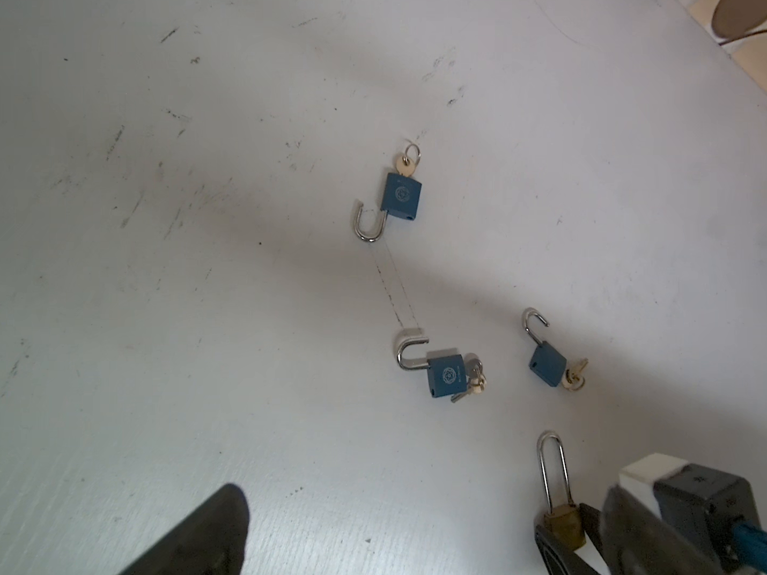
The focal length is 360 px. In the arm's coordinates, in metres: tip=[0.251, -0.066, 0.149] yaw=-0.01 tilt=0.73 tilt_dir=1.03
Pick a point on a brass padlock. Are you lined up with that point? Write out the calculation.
Brass padlock: pixel (563, 523)
Going straight down, the gripper lands at: (327, 427)
Gap right in the picture ≈ 0.171 m
Gap up in the picture ≈ -0.074 m
Picture right, in the arm's axes = (cos(yaw), sin(yaw)) = (cos(-0.01), sin(-0.01)) = (1.000, -0.010)
Picture up, in the arm's axes = (-sin(yaw), cos(yaw)) = (0.010, 1.000)
Move = gap right · picture right + gap up · picture up = 0.171 · (1.000, -0.010) + (-0.074) · (0.010, 1.000) = (0.170, -0.076) m
Goal = tip + move = (0.251, -0.066) + (0.170, -0.076) = (0.421, -0.142) m
Length of the move = √(0.170² + (-0.076)²) = 0.186 m
Lined up (within 0.02 m)? 0.186 ≥ 0.02, so no
